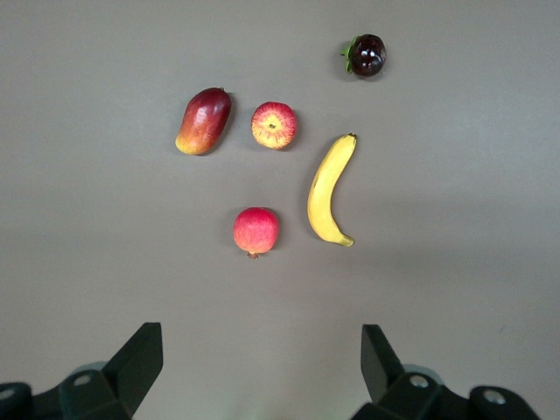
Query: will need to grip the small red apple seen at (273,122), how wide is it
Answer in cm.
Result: 6.9 cm
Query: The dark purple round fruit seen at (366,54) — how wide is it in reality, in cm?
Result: 6.0 cm
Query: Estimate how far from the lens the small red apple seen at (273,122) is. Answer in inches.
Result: 20.6 in
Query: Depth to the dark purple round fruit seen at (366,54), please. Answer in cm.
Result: 50.8 cm
